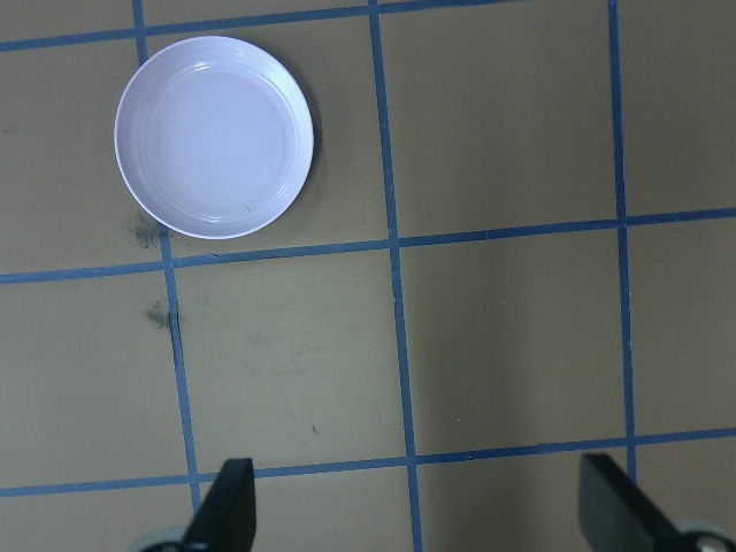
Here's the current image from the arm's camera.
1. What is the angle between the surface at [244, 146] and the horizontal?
0°
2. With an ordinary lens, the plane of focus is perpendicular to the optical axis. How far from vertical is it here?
85°
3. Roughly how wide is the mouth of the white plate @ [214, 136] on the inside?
182mm
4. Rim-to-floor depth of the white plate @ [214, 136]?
21mm
